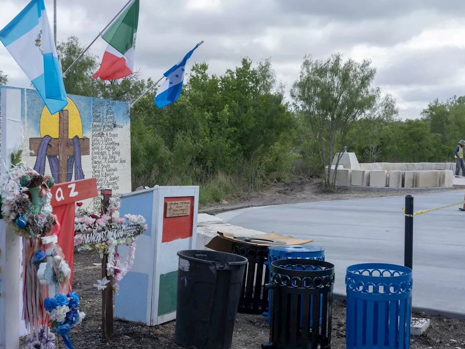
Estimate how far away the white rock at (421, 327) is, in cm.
494.1
